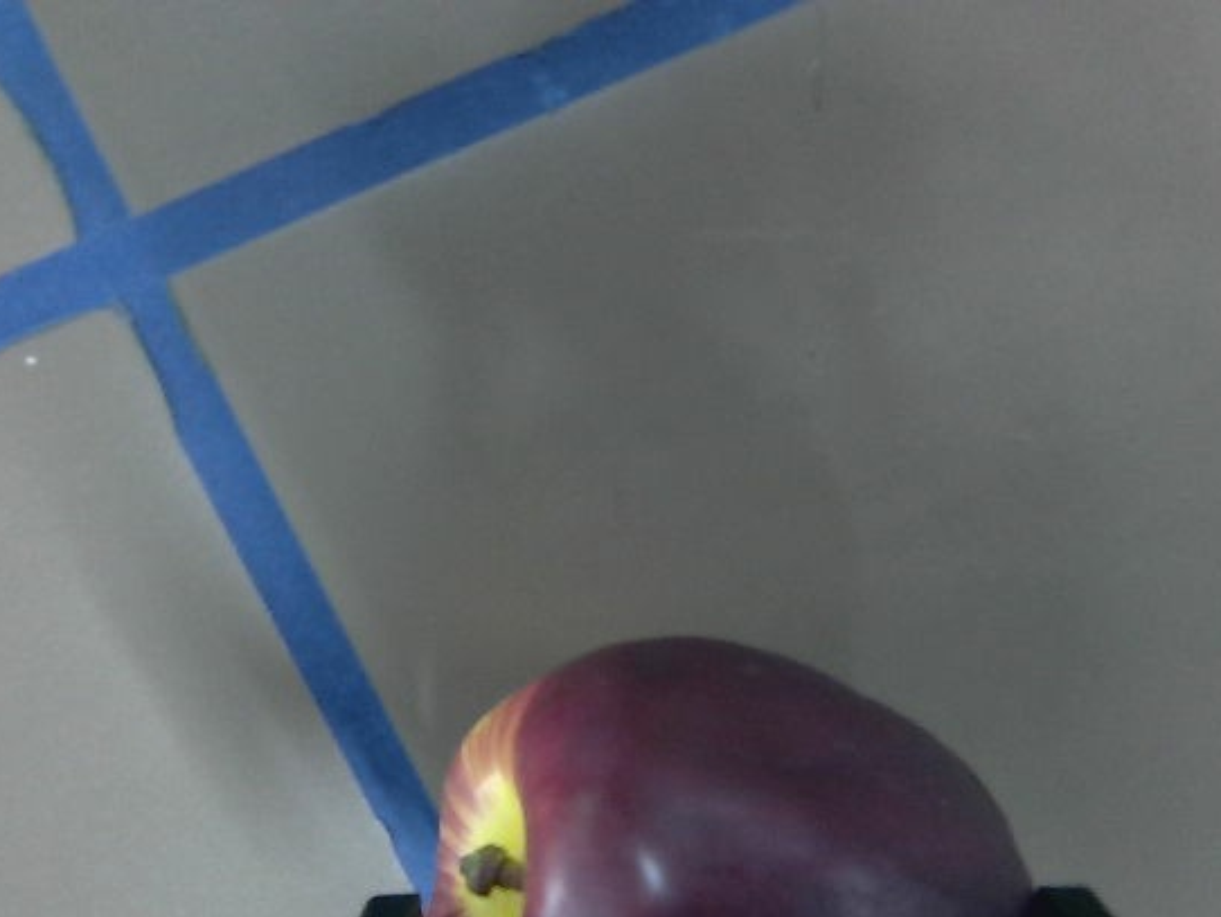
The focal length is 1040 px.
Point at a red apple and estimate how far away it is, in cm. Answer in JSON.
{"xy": [717, 868], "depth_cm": 13.2}
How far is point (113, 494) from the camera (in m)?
0.162
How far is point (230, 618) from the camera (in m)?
0.167
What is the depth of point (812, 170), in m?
0.161
